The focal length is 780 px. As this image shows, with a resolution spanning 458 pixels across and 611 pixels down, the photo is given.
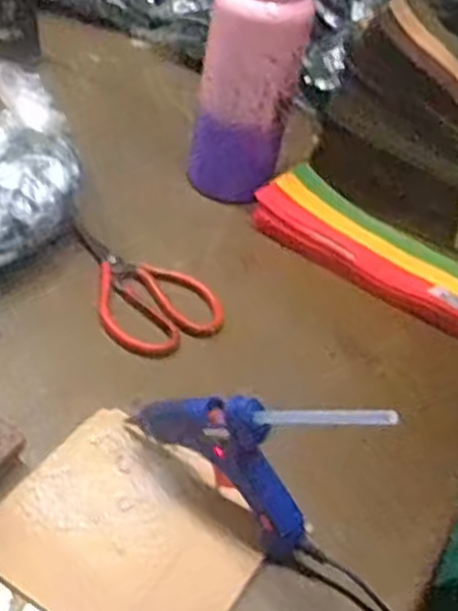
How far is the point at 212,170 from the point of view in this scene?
81.8 centimetres

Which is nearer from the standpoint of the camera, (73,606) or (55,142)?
(73,606)

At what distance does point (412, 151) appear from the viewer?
78.9 cm

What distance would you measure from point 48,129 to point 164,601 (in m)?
0.435

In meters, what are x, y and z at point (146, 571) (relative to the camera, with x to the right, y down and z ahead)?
(-0.052, 0.169, 0.486)

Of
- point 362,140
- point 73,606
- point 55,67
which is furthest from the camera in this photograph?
point 55,67

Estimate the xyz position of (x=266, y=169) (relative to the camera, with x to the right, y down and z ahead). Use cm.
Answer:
(3.6, -13.6, 80.5)

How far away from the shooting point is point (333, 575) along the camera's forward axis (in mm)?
504

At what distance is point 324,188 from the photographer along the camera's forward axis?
0.821 meters

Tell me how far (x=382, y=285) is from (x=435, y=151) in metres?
0.142

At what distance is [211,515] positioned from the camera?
1.727 feet

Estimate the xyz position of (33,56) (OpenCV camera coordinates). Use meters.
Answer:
(-0.250, -0.317, 0.996)

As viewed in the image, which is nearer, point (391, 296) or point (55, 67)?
point (391, 296)

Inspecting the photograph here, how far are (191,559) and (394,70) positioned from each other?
0.500 m

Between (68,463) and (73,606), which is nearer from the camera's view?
(73,606)

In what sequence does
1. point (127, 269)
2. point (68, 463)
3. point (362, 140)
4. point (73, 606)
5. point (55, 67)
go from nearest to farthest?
point (73, 606), point (68, 463), point (127, 269), point (362, 140), point (55, 67)

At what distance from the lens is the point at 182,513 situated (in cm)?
52.2

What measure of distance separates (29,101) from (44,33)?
489 mm

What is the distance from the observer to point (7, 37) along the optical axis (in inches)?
38.13

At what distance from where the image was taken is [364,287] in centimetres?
75.0

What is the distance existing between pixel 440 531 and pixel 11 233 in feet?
1.329

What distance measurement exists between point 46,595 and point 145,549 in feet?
0.232

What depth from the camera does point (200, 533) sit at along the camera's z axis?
1.681ft
